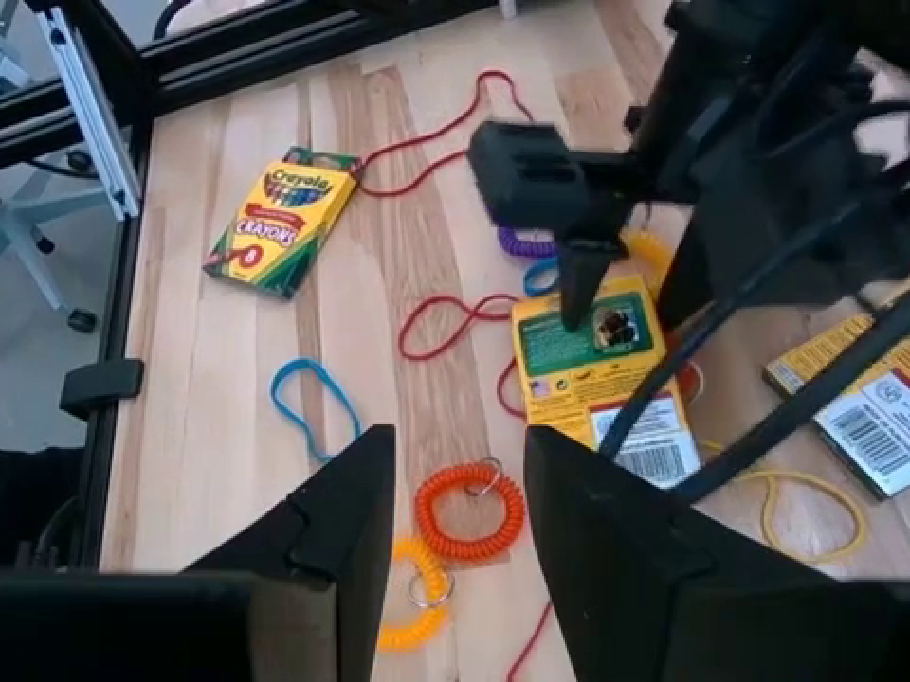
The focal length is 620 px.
Query: Which gripper side, left or right, should face away from the purple coil for a sideways push, as the camera sees it?
Result: left
Query: Measuring the purple coil's sideways offset from the gripper along the camera's left-to-right axis, is it positive or negative?
Result: positive
